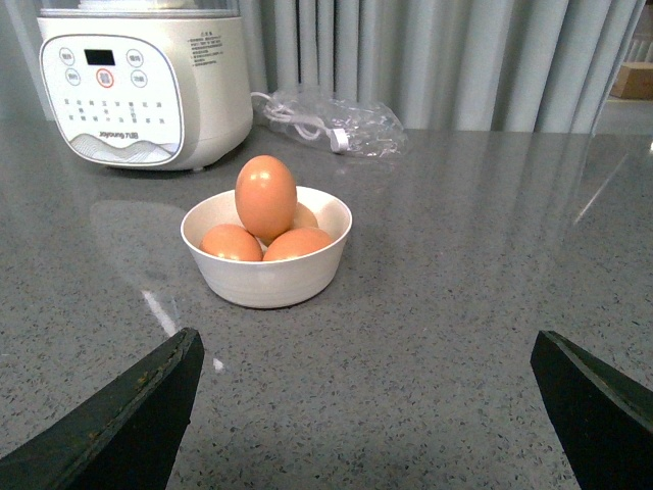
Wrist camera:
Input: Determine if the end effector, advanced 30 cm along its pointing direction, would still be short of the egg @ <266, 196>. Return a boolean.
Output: False
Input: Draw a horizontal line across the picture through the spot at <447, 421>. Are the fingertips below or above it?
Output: Above.
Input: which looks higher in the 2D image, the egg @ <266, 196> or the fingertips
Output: The egg @ <266, 196>.
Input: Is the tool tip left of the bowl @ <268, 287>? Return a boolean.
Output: False
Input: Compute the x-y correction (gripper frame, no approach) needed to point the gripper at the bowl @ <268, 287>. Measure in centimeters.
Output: Left by 4.5 cm / down by 7.7 cm.
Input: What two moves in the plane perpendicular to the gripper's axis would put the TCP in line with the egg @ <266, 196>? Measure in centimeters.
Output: Left by 4.8 cm / down by 3.2 cm.
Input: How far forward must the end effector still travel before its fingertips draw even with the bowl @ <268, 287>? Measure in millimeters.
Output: 131 mm.
